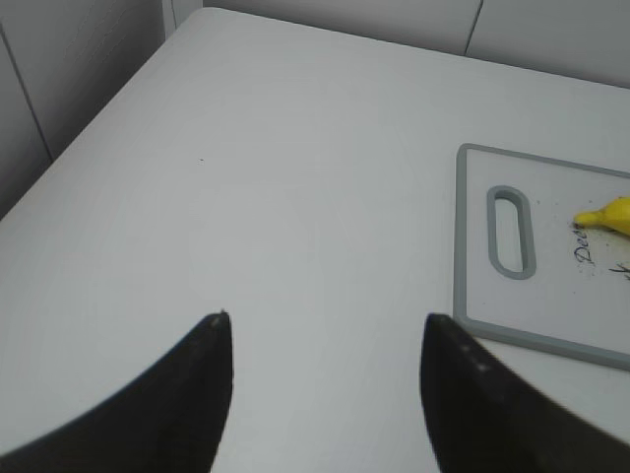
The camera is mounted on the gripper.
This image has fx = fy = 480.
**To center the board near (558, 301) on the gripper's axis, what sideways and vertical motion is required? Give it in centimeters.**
19.5 centimeters right, 12.9 centimeters down

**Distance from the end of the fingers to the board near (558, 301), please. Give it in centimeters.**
around 34.5 centimeters

